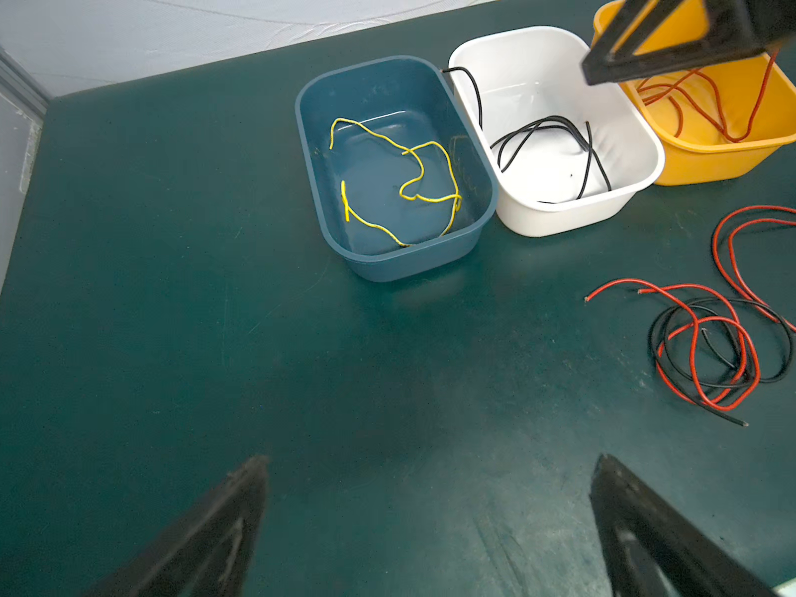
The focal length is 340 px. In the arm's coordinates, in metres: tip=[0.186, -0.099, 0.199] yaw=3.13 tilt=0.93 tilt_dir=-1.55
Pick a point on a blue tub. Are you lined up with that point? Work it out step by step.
Blue tub: at (403, 264)
Where the gripper would land if lowered vertically: (432, 471)
Error right in the image ≈ -0.023 m
Error up in the image ≈ 0.156 m
Image right, in the arm's axes = (cos(yaw), sin(yaw)) = (cos(3.13), sin(3.13)) = (-1.000, 0.012)
Image up, in the arm's axes = (-sin(yaw), cos(yaw)) = (-0.012, -1.000)
Move = error right · image right + error up · image up = -0.023 · (-1.000, 0.012) + 0.156 · (-0.012, -1.000) = (0.021, -0.156) m
Target = tip + move = (0.186, -0.099) + (0.021, -0.156) = (0.207, -0.255) m
Distance to move = √(0.021² + (-0.156)²) = 0.157 m
Lined up (within 0.02 m)? 0.157 ≥ 0.02, so no
